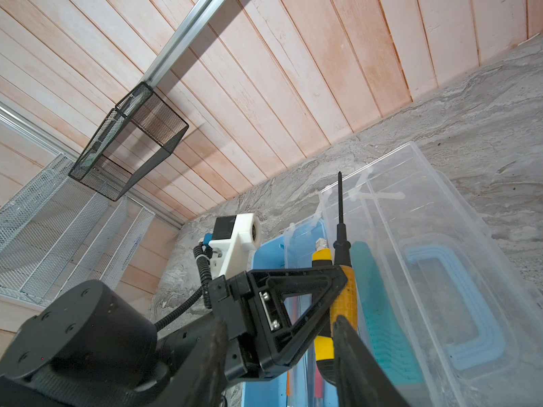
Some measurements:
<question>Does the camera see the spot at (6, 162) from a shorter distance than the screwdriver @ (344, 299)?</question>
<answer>Nope</answer>
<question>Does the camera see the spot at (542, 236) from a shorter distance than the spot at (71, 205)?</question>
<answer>Yep</answer>
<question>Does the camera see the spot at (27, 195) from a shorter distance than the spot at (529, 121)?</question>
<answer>Nope</answer>
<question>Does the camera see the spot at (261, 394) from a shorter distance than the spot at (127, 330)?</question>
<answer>Nope</answer>
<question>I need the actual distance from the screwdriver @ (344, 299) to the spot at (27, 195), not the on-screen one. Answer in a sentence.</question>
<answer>The Euclidean distance from the screwdriver @ (344, 299) to the spot at (27, 195) measures 85.2 cm.</answer>
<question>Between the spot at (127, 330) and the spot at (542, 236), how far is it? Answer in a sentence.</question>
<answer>A straight line from the spot at (542, 236) to the spot at (127, 330) would be 40.3 cm long.</answer>
